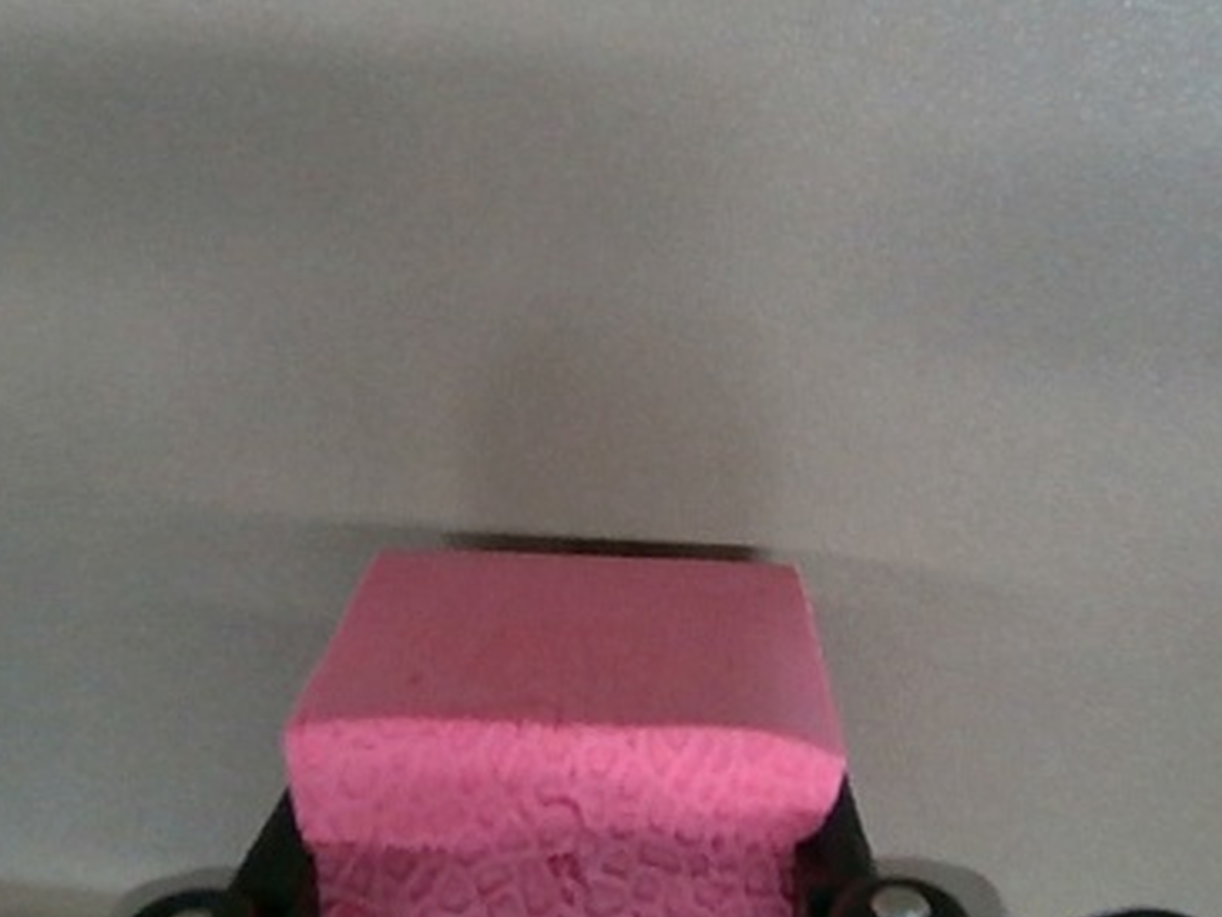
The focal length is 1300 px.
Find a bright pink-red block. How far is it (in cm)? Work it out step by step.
Position in the image: (565, 767)
Opposite edges: (310, 838), (800, 838)
Size in pixels = 800 - 310 = 490 px
True size ~ 5.1 cm
Distance = focal length * true size / size in pixels = 1300 * 5.1 / 490 = 13.5 cm
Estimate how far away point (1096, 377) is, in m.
0.184
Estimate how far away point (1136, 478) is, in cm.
18.8
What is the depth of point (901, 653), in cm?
19.6
